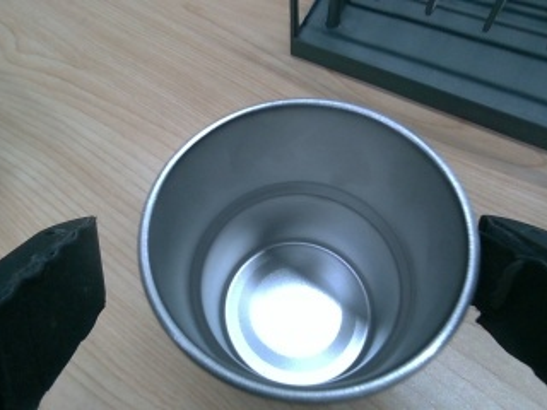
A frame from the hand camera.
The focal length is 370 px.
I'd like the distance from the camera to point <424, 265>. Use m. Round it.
0.10
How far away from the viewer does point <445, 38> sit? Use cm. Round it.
21
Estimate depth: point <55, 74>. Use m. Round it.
0.25
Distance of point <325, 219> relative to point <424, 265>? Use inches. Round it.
2
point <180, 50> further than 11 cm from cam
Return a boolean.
True
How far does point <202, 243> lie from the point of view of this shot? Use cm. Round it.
13
